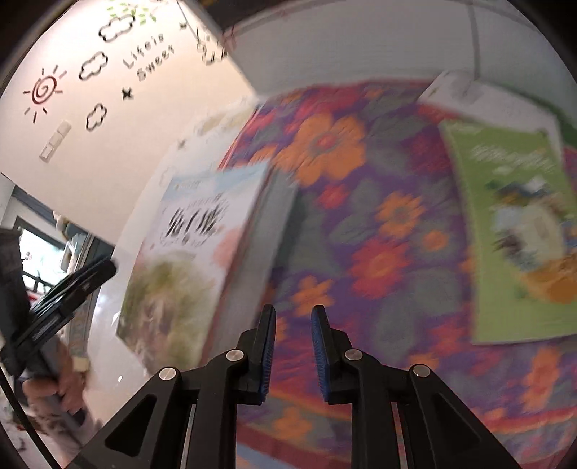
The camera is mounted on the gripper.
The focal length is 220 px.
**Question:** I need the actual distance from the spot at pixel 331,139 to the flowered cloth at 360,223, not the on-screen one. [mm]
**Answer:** Close to 122 millimeters.

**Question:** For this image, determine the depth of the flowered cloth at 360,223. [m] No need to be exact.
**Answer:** Somewhere near 0.18 meters.

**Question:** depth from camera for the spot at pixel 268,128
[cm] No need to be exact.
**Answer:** The camera is 30 centimeters from the spot at pixel 268,128.

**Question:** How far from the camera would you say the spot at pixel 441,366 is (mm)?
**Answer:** Roughly 113 millimeters.

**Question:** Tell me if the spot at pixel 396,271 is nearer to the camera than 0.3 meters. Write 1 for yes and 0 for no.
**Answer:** 1

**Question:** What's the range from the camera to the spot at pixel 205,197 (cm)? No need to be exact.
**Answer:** I'd say 21 centimeters.

